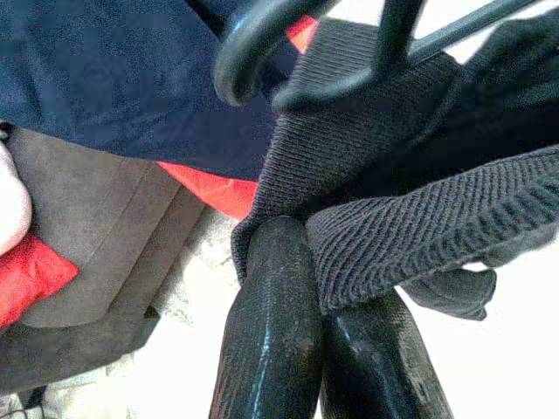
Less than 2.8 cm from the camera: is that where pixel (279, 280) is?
nope
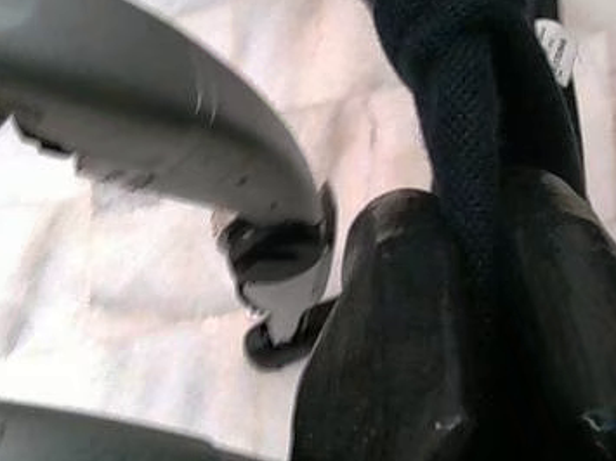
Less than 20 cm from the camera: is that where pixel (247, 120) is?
nope
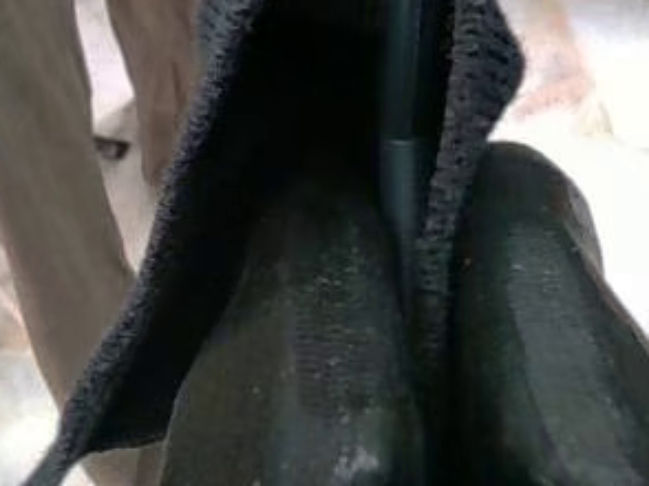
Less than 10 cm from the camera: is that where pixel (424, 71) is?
yep
